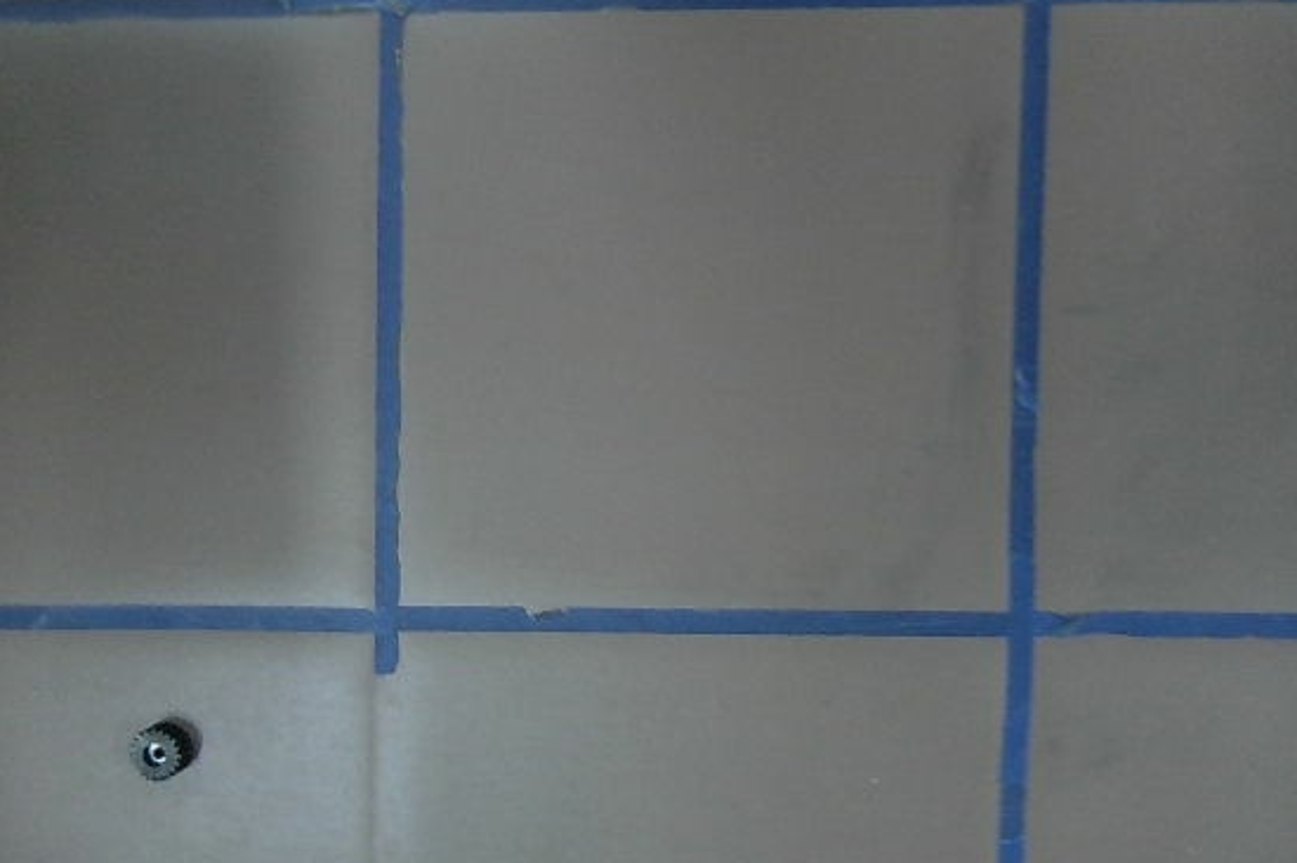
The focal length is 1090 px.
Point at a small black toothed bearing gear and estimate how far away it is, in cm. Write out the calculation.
Position in the image: (161, 748)
Opposite edges: (134, 765), (197, 733)
Span in pixels = √((197 − 134)² + (765 − 733)²) = 71 px
True span ≈ 2.7 cm
Distance from the camera = focal length × true span / span in pixels = 1090 × 2.7 / 71 = 41.5 cm
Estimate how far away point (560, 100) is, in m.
0.414
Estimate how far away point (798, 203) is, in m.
0.413
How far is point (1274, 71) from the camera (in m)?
0.404
